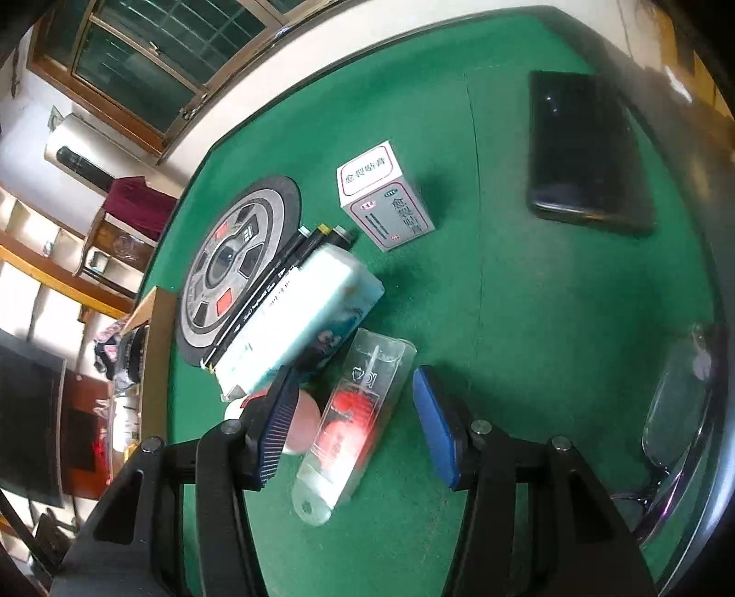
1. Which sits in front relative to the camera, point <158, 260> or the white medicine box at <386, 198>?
white medicine box at <386, 198>
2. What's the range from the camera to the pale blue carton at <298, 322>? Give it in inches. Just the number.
5.2
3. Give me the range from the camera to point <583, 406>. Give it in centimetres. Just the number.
7.7
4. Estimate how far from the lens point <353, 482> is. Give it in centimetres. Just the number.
11.3
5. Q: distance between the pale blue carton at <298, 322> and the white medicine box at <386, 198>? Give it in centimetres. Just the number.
7.1
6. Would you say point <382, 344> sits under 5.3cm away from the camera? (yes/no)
No.
